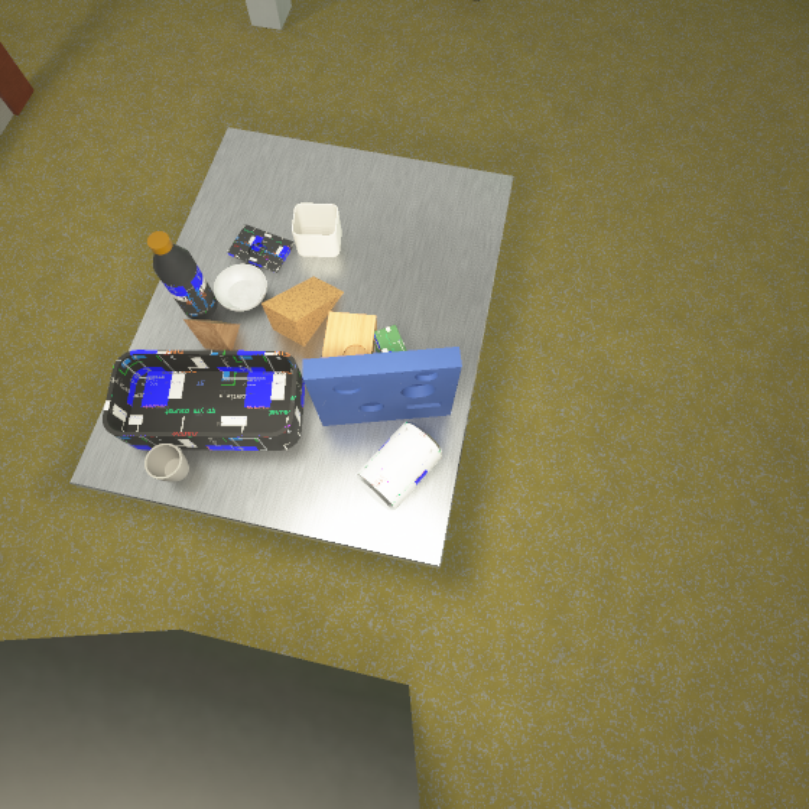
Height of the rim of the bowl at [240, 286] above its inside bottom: 24 mm
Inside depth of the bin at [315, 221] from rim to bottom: 54 mm
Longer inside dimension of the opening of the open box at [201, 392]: 257 mm
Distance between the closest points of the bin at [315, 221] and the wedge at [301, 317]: 40 mm
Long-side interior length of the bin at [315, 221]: 70 mm
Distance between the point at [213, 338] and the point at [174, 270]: 114 mm
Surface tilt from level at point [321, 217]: 90 deg
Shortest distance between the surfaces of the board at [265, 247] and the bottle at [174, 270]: 78 mm
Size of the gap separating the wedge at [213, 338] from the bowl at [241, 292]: 21 mm
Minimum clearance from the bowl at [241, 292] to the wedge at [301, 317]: 37 mm
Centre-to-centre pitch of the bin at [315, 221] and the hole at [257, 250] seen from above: 108 mm
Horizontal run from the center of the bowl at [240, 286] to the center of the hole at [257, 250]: 84 mm
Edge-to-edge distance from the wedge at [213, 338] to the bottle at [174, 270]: 10 mm
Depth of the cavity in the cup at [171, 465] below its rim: 46 mm
